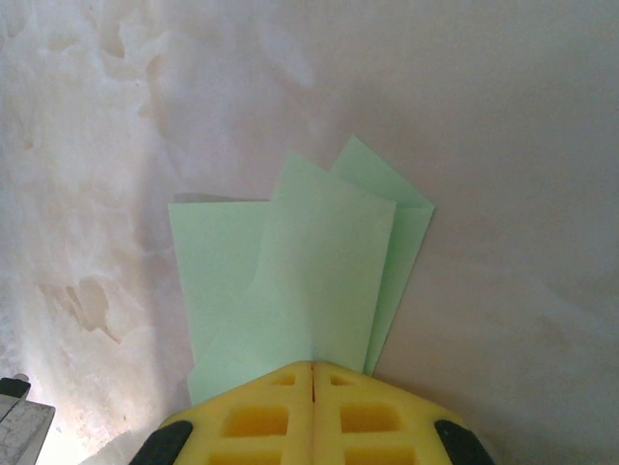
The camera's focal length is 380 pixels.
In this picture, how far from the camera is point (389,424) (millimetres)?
71
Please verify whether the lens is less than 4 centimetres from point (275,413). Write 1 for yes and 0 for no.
0
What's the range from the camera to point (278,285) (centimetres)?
9.4
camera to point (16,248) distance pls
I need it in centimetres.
21.0
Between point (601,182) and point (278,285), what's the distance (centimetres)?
6.7
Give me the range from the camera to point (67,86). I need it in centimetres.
13.7
